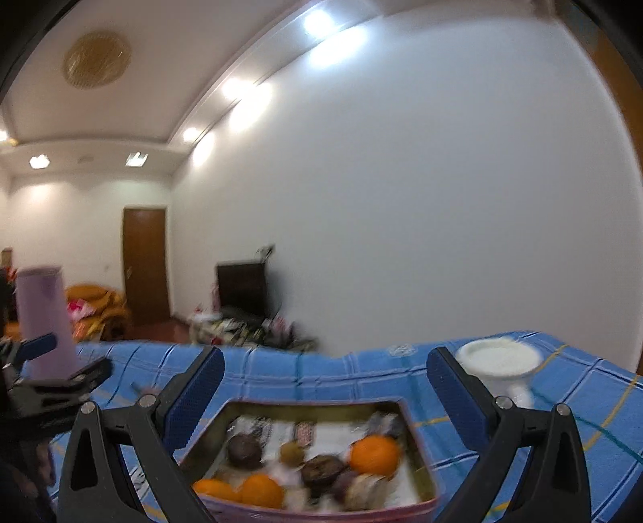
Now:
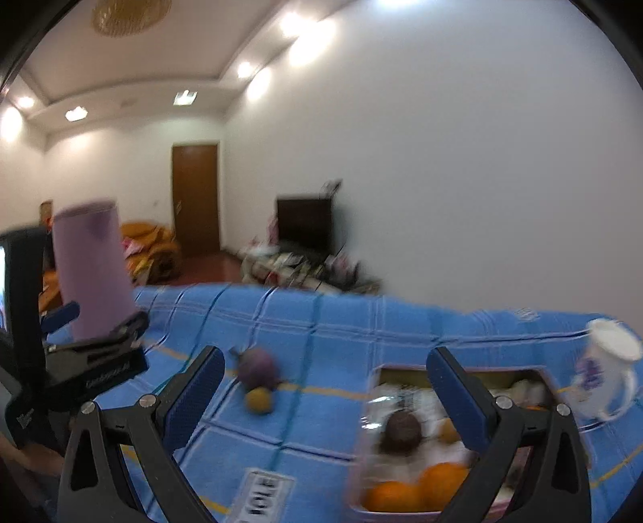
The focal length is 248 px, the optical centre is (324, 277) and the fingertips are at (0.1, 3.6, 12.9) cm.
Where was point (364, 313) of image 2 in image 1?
[239, 360]
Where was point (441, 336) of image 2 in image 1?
[300, 378]
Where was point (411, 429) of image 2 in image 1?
[245, 447]
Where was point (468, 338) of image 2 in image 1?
[330, 378]
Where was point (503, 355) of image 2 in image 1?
[367, 389]
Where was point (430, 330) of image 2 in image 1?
[293, 372]
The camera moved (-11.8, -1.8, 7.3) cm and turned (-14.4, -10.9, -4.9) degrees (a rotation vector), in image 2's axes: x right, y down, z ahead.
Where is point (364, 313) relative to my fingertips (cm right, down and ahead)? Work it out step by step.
Same point in image 1: (239, 360)
Lens distortion: too large to triangulate
Depth by eye: about 30.9 cm
Right of the camera = (x - centre x) * depth / focal length = (364 - 324) * 30.9 / 248 = 5.0 cm
Down from the camera = (y - centre y) * depth / focal length = (313 - 277) * 30.9 / 248 = 4.5 cm
Offset = (right, down, depth) - fingertips = (5.0, 4.5, 30.9) - (0.1, 3.6, 12.9) = (4.9, 0.9, 18.0) cm
Between the fingers? no
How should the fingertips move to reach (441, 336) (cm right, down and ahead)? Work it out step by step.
Same point in image 1: (300, 378)
Lens distortion: too large to triangulate
Depth by eye: about 27.1 cm
Right of the camera: about 14.2 cm
Down from the camera: about 7.2 cm
Offset = (right, down, depth) - fingertips = (14.2, 7.2, 27.1) - (0.1, 3.6, 12.9) = (14.1, 3.6, 14.2) cm
Between the fingers? no
